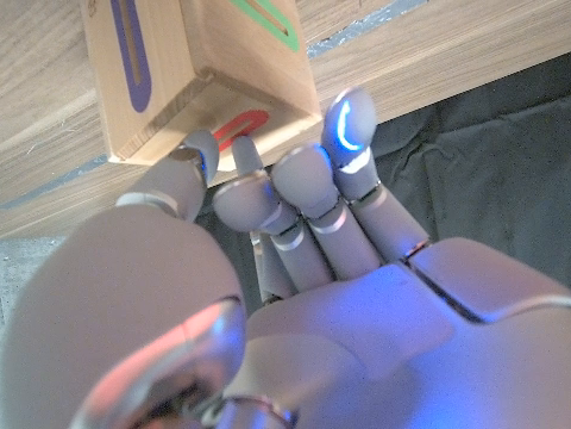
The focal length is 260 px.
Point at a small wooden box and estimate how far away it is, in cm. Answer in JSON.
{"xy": [200, 64], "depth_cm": 9.8}
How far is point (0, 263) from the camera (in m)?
0.57
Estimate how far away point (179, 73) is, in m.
0.10
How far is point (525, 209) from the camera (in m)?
0.44
